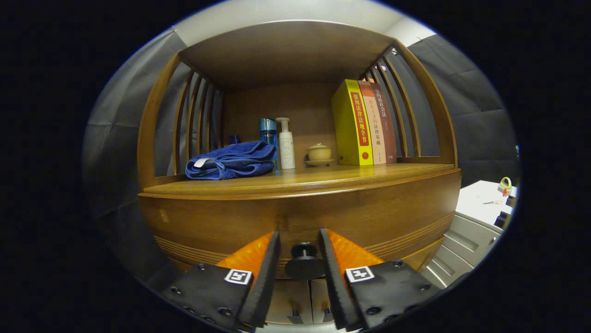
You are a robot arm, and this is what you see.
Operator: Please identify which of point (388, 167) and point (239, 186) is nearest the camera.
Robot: point (239, 186)
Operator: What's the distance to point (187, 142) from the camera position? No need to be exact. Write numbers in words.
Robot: two hundred eighty-three millimetres
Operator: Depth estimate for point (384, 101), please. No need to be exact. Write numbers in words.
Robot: three hundred twenty-five millimetres
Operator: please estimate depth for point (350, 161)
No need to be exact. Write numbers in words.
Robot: three hundred ninety millimetres
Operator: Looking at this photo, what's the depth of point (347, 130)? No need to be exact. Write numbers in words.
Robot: three hundred eighty-two millimetres
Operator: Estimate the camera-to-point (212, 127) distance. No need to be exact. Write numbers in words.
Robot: four hundred twelve millimetres
